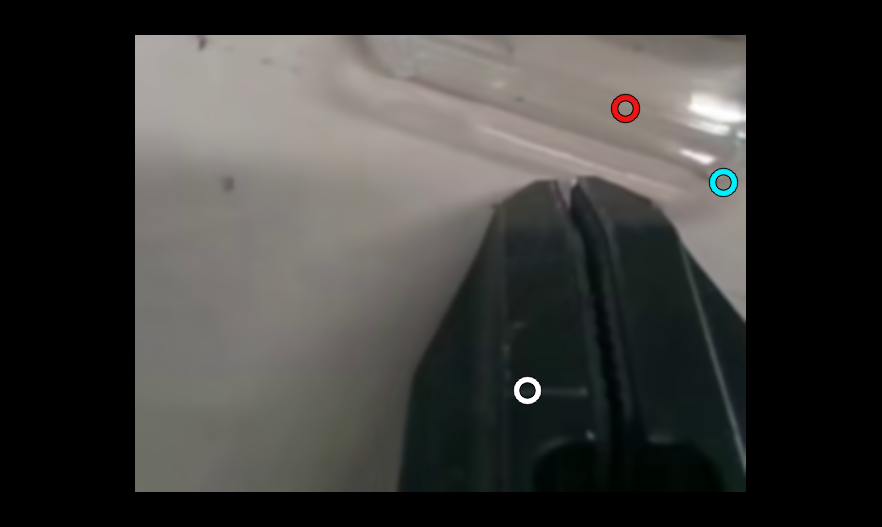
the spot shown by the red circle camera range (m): 0.104
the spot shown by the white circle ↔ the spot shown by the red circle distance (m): 0.054
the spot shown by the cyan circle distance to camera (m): 0.105
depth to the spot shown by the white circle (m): 0.063
